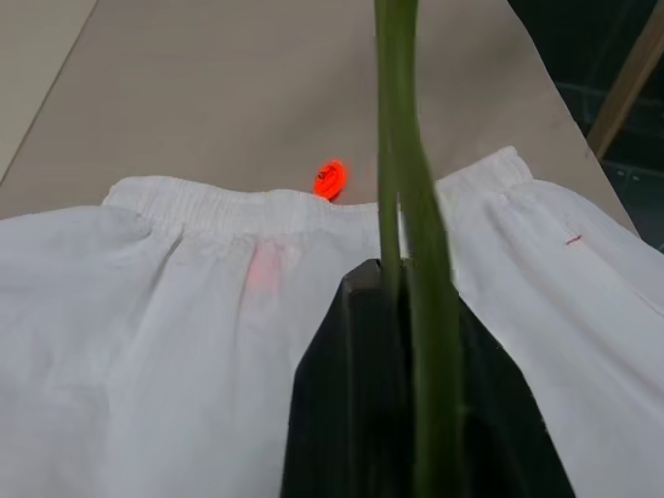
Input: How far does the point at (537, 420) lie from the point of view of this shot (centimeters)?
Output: It's about 6.4cm away.
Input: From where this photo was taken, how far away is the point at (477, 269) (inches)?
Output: Roughly 9.4in.
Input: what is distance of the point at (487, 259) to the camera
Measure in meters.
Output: Estimated at 0.242m.
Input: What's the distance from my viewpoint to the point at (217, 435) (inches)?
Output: Approximately 7.5in.
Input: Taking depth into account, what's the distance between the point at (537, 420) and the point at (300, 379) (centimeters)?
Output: Close to 3.3cm.
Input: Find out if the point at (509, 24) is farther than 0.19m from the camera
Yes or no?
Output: yes
